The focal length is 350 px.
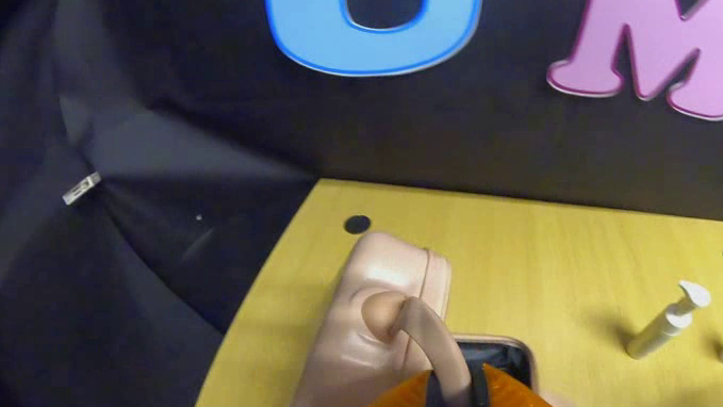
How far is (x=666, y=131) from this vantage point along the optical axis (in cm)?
40.4

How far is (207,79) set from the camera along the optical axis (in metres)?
0.561

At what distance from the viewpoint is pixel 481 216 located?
664 mm

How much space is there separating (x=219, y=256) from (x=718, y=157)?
1166 mm

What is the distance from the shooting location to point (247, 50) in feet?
1.617

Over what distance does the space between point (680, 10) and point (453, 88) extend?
384mm

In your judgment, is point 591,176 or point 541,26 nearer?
point 541,26

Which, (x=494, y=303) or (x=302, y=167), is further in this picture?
(x=302, y=167)

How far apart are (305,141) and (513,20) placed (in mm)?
443

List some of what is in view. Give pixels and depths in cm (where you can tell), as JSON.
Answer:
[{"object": "white pump bottle", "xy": [667, 321], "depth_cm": 29.3}, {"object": "wooden table", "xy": [545, 273], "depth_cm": 53.2}, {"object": "small pink suitcase", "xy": [360, 325]}]

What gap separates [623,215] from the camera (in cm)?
59.8

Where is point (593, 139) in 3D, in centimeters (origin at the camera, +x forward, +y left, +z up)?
(47.5, -37.9, 13.1)

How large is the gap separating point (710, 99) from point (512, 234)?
19.05 inches

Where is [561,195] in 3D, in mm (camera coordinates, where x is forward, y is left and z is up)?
(608, -396, 21)

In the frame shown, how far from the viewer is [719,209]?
475mm

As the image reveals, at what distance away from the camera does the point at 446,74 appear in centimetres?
46.4

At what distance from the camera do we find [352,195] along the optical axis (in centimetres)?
77.1

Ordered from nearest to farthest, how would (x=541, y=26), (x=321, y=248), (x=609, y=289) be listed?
1. (x=541, y=26)
2. (x=609, y=289)
3. (x=321, y=248)
